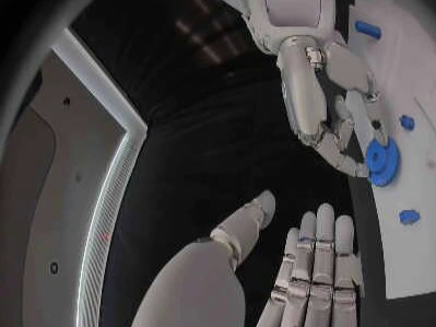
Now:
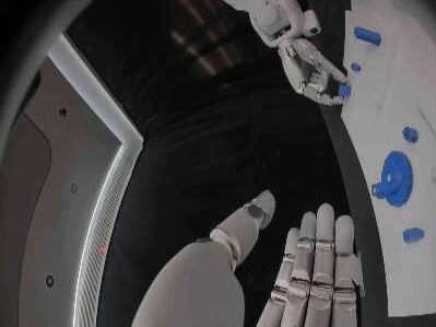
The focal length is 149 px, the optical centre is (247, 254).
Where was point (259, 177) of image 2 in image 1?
[263, 166]
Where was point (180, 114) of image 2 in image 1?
[184, 103]
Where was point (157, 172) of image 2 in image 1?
[161, 161]
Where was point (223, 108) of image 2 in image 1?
[227, 98]
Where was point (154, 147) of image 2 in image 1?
[158, 135]
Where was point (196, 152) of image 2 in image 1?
[200, 141]
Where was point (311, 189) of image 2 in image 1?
[315, 180]
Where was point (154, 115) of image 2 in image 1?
[158, 104]
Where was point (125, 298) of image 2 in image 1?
[128, 285]
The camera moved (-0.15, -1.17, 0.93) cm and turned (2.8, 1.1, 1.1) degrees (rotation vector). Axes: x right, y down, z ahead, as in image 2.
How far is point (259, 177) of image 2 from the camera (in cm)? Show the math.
In image 1: (263, 166)
Lens distortion: too large to triangulate
Estimated depth ≈ 71.6 cm
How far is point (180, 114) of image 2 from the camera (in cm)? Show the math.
In image 1: (184, 103)
Lens distortion: too large to triangulate
Estimated depth ≈ 110.2 cm
